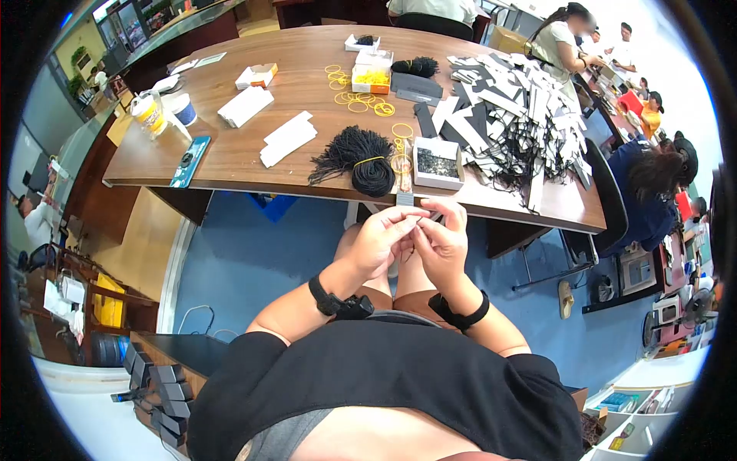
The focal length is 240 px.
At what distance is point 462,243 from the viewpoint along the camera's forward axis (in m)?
0.306

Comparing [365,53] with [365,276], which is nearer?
[365,276]

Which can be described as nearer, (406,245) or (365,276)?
(365,276)

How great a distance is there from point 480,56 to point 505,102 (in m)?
0.369

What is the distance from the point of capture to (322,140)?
1.601 ft

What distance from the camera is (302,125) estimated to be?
1.628 feet

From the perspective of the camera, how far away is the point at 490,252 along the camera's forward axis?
119.4cm

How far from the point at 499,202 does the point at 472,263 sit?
2.773 feet

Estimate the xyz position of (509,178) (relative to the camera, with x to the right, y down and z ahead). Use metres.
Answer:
(0.327, -0.102, 0.471)

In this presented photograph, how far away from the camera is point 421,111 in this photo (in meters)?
0.528

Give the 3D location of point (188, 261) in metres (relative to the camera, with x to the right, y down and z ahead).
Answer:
(-1.049, 0.220, 1.078)

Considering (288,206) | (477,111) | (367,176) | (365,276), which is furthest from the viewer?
(288,206)

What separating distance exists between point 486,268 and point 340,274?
3.665ft

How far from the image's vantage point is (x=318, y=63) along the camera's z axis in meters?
0.626

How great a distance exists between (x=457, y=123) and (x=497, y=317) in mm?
421

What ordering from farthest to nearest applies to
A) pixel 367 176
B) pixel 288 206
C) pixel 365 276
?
pixel 288 206 → pixel 367 176 → pixel 365 276

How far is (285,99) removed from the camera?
0.550m

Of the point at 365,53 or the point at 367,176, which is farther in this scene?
the point at 365,53

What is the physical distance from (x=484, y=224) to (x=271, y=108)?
3.817 feet

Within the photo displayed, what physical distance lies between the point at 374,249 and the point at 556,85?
946 mm

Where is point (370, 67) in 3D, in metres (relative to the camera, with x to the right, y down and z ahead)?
(0.007, -0.451, 0.582)

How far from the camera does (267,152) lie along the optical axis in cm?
46.5

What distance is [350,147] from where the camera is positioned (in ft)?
1.464
